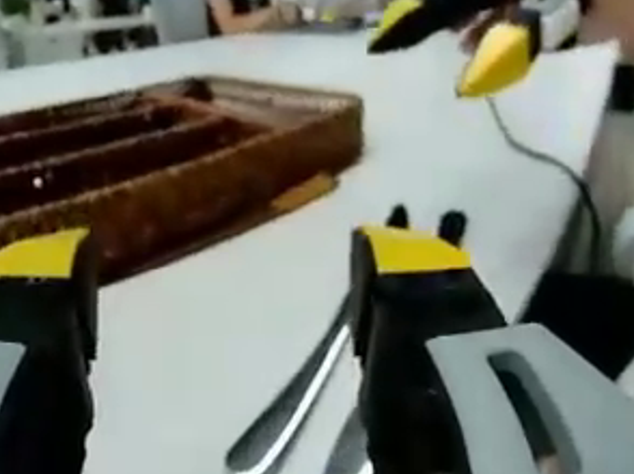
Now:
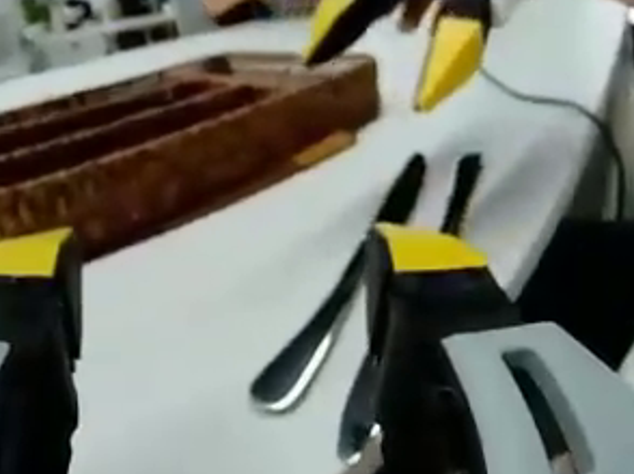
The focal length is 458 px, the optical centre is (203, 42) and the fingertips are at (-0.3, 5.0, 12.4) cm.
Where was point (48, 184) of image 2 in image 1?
[19, 223]
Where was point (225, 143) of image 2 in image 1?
[205, 185]
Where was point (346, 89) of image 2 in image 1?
[330, 131]
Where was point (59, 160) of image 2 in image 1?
[31, 190]
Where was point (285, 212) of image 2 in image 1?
[263, 260]
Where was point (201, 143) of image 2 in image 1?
[181, 184]
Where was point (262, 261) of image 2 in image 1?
[239, 316]
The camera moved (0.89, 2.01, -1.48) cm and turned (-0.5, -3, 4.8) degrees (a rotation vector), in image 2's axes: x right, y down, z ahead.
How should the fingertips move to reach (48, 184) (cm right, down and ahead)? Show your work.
Match in image 1: (19, 223)
Lens distortion: too large to triangulate
Depth by eye ≈ 22.6 cm
Right of the camera ≈ -8.3 cm
Down from the camera ≈ 7.6 cm
From the fingertips = (right, down, depth) - fingertips = (-8.3, 7.6, 22.6) - (-0.3, 5.0, 12.4) = (-8.0, 2.6, 10.2) cm
Between the fingers? no
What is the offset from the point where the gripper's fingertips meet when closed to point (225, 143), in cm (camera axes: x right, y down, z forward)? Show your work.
Match in image 1: (205, 185)
Lens distortion: too large to triangulate
Depth by eye ≈ 29.3 cm
Right of the camera = (x - centre x) · depth / focal length = (225 - 203) · 29.3 / 458 = 1.4 cm
Down from the camera = (y - centre y) · depth / focal length = (143 - 42) · 29.3 / 458 = 6.5 cm
From the fingertips = (right, down, depth) - fingertips = (1.4, 6.5, 29.3) - (-0.3, 5.0, 12.4) = (1.7, 1.5, 16.9) cm
Between the fingers? no
